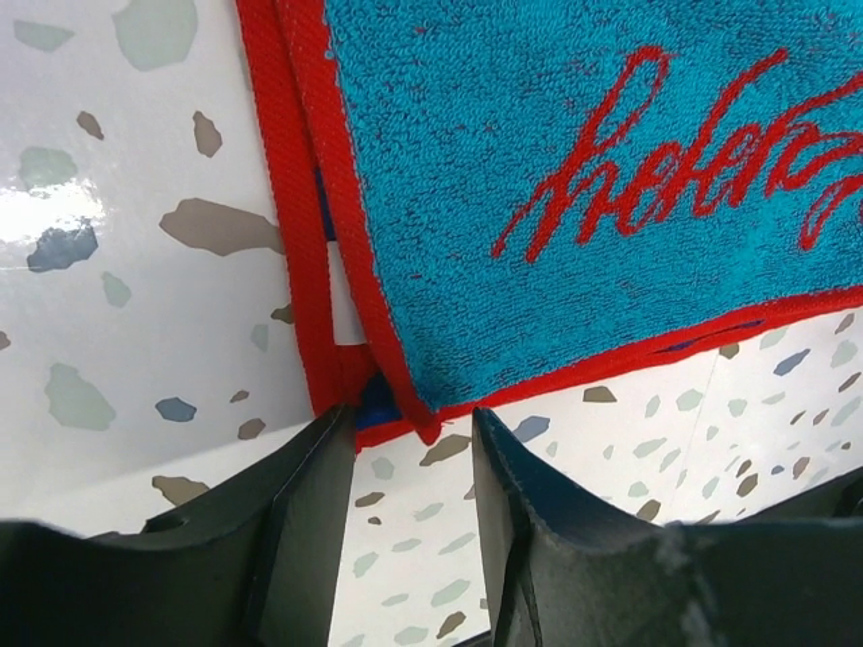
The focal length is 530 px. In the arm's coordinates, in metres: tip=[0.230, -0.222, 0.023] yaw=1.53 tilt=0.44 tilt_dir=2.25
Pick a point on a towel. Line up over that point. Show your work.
Towel: at (583, 192)
Spot straight below the gripper: (405, 402)
Gap right in the image ≈ 0.051 m
Gap up in the image ≈ 0.057 m
Image right, in the arm's axes = (cos(yaw), sin(yaw)) = (cos(1.53), sin(1.53)) = (0.041, 0.999)
Image up, in the arm's axes = (-sin(yaw), cos(yaw)) = (-0.999, 0.041)
Move = gap right × image right + gap up × image up = 0.051 × (0.041, 0.999) + 0.057 × (-0.999, 0.041) = (-0.055, 0.053) m
New position = tip + move = (0.230, -0.222) + (-0.055, 0.053) = (0.175, -0.169) m
Distance to move = √((-0.055)² + 0.053²) = 0.076 m
Lined up already (within 0.02 m)? 0.076 ≥ 0.02, so no
